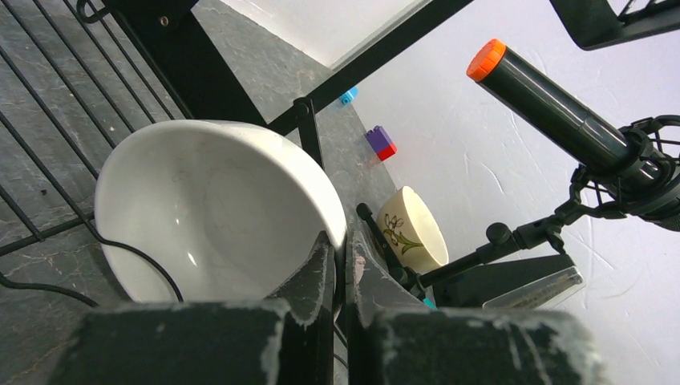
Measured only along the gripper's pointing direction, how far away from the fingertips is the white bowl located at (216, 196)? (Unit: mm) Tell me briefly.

About 20 mm, forward only.

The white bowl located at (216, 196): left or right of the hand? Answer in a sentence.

That's left.

